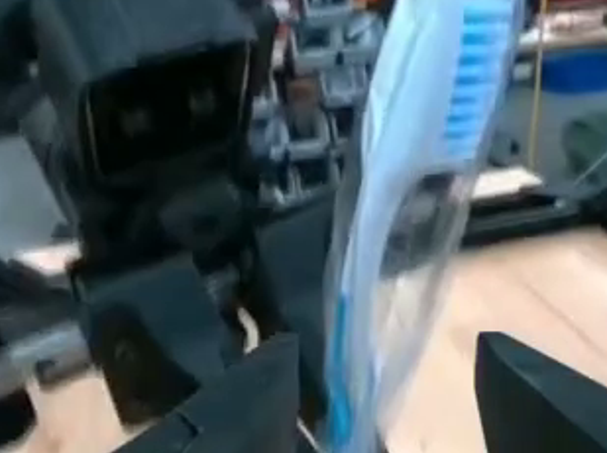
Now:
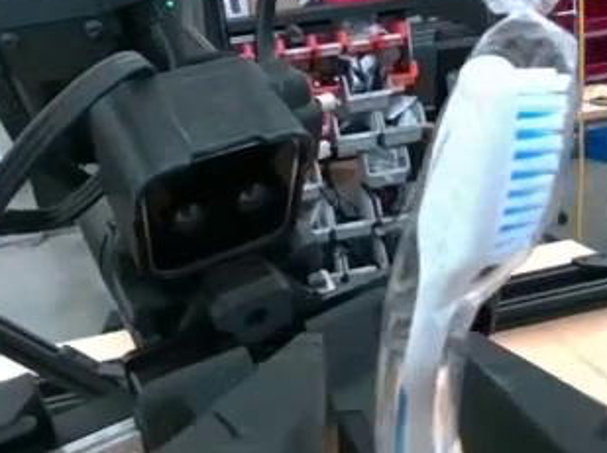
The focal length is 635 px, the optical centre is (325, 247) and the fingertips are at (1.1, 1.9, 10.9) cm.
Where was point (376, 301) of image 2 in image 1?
[325, 215]
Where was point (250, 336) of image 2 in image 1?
[198, 244]
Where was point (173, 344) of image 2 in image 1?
[120, 252]
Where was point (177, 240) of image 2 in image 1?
[124, 143]
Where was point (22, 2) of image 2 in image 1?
out of view
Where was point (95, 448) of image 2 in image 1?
[41, 354]
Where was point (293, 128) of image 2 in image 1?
[244, 34]
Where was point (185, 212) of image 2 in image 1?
[132, 117]
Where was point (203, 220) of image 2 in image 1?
[150, 125]
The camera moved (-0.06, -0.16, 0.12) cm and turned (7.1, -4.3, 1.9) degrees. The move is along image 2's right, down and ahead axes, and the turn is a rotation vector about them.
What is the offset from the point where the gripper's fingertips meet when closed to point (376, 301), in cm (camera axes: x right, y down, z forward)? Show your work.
In image 1: (325, 215)
Lens distortion: small
Corrected for the turn = (325, 215) rotated by (-7.1, 4.3, -1.9) degrees = (373, 293)
Parallax in y = 293 - 301 = -8 px, too small to triangulate
Estimated depth ≈ 18.4 cm
Right of the camera = (x - centre x) · depth / focal length = (376 - 325) · 18.4 / 635 = 1.5 cm
Down from the camera = (y - centre y) · depth / focal length = (301 - 247) · 18.4 / 635 = 1.6 cm
Offset = (right, down, depth) - fingertips = (1.5, 1.6, 18.4) - (1.1, 1.9, 10.9) = (0.4, -0.3, 7.5) cm
Between the fingers? no
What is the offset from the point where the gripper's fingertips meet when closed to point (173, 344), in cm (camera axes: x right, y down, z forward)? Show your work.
In image 1: (120, 252)
Lens distortion: small
Corrected for the turn = (120, 252) rotated by (-7.1, 4.3, -1.9) degrees = (171, 336)
Parallax in y = 336 - 344 = -8 px, too small to triangulate
Estimated depth ≈ 18.1 cm
Right of the camera = (x - centre x) · depth / focal length = (173 - 325) · 18.1 / 635 = -4.3 cm
Down from the camera = (y - centre y) · depth / focal length = (344 - 247) · 18.1 / 635 = 2.8 cm
Offset = (right, down, depth) - fingertips = (-4.3, 2.8, 18.1) - (1.1, 1.9, 10.9) = (-5.4, 0.9, 7.2) cm
Between the fingers? no
